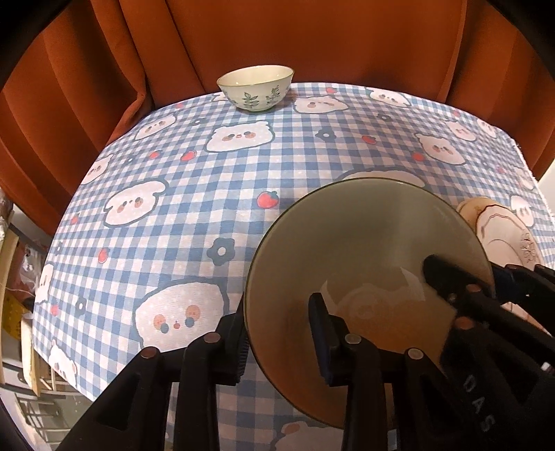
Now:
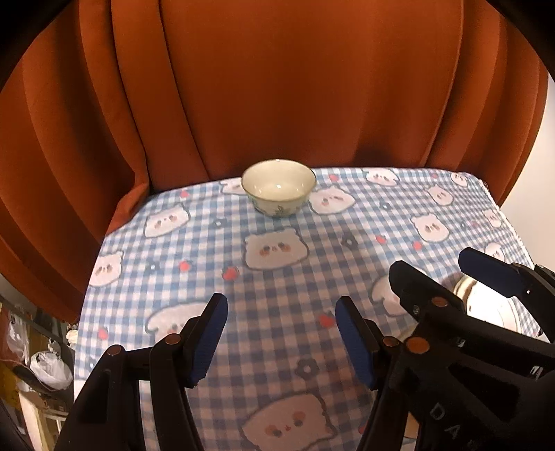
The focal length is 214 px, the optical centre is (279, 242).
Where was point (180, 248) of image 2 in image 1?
[157, 143]
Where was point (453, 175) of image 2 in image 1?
[479, 121]
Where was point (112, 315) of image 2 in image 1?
[86, 203]
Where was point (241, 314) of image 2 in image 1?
[181, 188]
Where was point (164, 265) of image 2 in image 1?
[139, 157]
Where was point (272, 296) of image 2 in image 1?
[218, 172]
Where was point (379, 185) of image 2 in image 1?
[384, 102]
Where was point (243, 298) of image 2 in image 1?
[190, 175]
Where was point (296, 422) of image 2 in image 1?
[187, 319]
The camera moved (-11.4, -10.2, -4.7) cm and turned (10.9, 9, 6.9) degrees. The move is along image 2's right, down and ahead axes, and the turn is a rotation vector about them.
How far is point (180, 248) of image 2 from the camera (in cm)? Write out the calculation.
In image 1: (157, 143)
Lens distortion: too large to triangulate
Depth by eye ≈ 34.4 cm
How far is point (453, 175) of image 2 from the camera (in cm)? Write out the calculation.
In image 1: (479, 121)
Lens distortion: too large to triangulate
Depth by eye ≈ 49.7 cm
